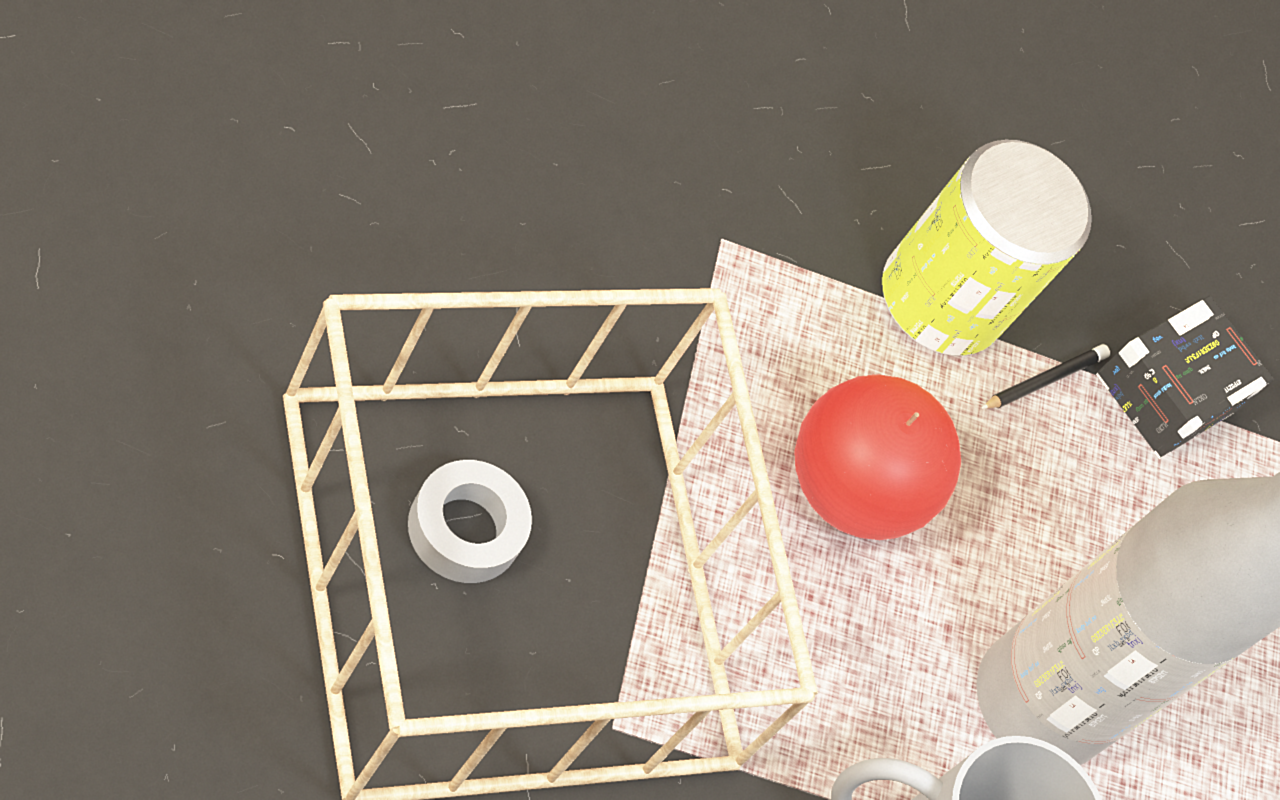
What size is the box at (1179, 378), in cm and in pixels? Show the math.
Actual size ≈ 7.7 cm
Edge pixels: (1128, 417), (1239, 334)
Size in the image = √((1239 − 1128)² + (417 − 334)²) = 139 px
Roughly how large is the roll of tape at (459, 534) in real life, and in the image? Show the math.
Actual size ≈ 6.0 cm
Edge pixels: (436, 571), (502, 471)
Size in the image = √((502 − 436)² + (571 − 471)²) = 120 px
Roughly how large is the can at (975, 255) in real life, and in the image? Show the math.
Actual size ≈ 12.5 cm
Edge pixels: (905, 331), (1062, 162)
Size in the image = √((1062 − 905)² + (331 − 162)²) = 231 px
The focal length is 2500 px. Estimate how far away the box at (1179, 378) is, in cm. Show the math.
Depth = focal length × actual size / size in the image = 2500 × 7.7 / 139 = 138.5 cm
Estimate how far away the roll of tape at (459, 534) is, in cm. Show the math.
Depth = focal length × actual size / size in the image = 2500 × 6.0 / 120 = 125.0 cm
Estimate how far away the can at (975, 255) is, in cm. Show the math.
Depth = focal length × actual size / size in the image = 2500 × 12.5 / 231 = 135.3 cm
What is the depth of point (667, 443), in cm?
126.6
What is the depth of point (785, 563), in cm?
114.4
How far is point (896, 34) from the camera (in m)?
1.452
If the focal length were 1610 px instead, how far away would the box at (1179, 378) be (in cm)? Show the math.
Depth = focal length × actual size / size in the image = 1610 × 7.7 / 139 = 89.2 cm
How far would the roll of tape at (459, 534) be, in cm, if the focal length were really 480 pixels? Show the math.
Depth = focal length × actual size / size in the image = 480 × 6.0 / 120 = 24.0 cm
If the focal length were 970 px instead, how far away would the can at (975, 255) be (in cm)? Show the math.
Depth = focal length × actual size / size in the image = 970 × 12.5 / 231 = 52.5 cm
